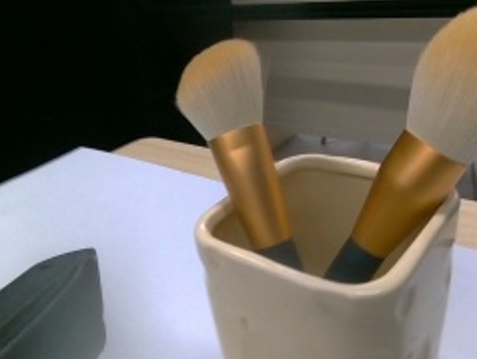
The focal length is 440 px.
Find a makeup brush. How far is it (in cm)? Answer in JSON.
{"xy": [219, 91], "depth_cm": 15.9}
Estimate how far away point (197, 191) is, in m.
0.422
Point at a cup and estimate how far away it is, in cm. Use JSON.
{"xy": [331, 343], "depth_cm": 13.5}
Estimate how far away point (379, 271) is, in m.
0.173
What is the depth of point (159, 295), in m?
0.300
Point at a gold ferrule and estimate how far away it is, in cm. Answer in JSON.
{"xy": [417, 177], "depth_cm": 14.9}
